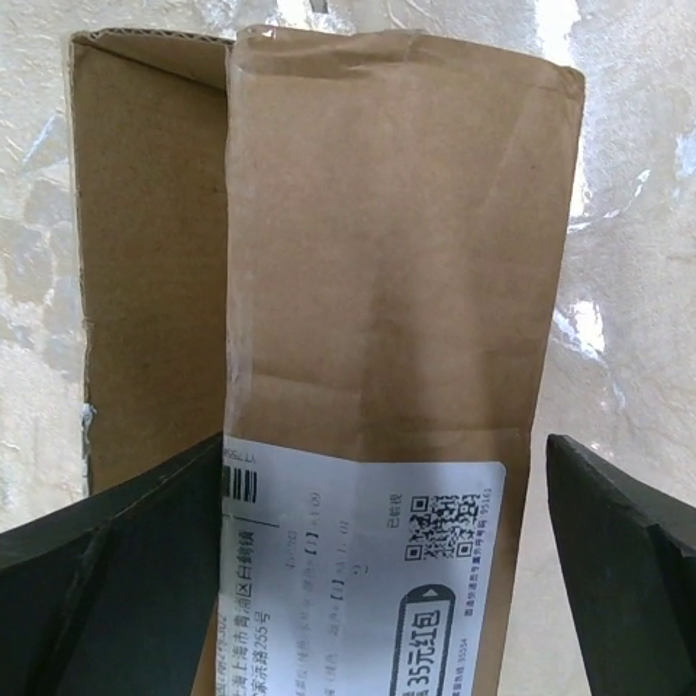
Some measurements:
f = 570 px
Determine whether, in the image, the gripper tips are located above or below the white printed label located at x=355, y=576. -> Above.
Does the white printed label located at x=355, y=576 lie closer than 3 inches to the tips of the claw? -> Yes.
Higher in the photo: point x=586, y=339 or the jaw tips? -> Point x=586, y=339.
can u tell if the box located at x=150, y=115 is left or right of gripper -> Left.
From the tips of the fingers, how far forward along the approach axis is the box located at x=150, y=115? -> Roughly 1.7 inches.
